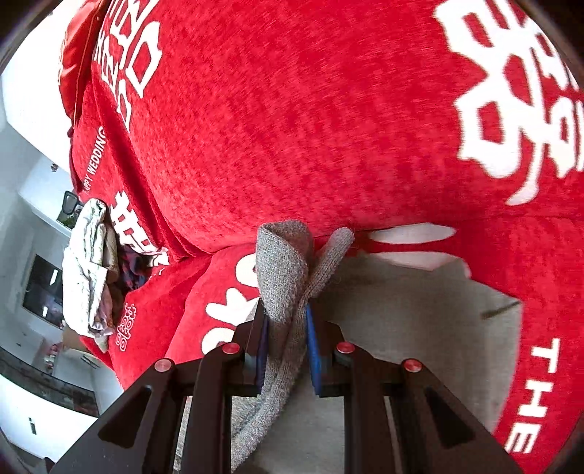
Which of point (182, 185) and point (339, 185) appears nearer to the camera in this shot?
point (339, 185)

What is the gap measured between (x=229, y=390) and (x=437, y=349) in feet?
0.52

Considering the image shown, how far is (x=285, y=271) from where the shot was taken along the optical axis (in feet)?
0.39

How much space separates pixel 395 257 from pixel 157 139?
0.32 metres

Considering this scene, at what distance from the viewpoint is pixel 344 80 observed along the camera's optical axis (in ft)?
0.36

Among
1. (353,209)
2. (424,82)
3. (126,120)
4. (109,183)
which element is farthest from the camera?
(109,183)

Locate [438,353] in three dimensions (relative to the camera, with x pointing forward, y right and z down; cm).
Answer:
(13.1, 11.8, 8.2)

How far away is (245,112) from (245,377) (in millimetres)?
183

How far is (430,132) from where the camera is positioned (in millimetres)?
109

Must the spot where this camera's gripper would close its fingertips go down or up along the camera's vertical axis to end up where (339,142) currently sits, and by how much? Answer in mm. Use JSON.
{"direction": "up", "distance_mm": 113}

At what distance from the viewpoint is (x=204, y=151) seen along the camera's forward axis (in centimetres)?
20.8

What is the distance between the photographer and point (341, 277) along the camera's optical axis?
0.755 ft

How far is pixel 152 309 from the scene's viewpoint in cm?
50.3

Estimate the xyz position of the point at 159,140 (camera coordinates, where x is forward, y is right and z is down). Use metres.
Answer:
(0.226, -0.160, -0.136)

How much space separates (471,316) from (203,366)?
189mm

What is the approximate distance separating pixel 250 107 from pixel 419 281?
209mm

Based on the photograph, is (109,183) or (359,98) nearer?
(359,98)

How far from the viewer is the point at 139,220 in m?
0.45

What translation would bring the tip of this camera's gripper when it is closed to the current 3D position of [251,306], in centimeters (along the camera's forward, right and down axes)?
(17.5, -5.0, 4.4)

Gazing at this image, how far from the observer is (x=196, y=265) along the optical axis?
0.54m

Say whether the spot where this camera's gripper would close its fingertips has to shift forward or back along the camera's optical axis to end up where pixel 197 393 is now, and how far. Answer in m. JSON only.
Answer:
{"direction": "back", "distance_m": 0.076}

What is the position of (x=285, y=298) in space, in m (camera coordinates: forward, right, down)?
(0.114, 0.000, 0.026)

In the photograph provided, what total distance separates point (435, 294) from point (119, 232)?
0.90 metres

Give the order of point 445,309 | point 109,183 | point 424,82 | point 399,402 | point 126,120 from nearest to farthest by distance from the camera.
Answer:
point 399,402 → point 424,82 → point 445,309 → point 126,120 → point 109,183

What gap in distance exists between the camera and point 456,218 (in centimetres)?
16.8

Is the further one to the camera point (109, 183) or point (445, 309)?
point (109, 183)

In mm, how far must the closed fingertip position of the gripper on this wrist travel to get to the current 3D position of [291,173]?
117
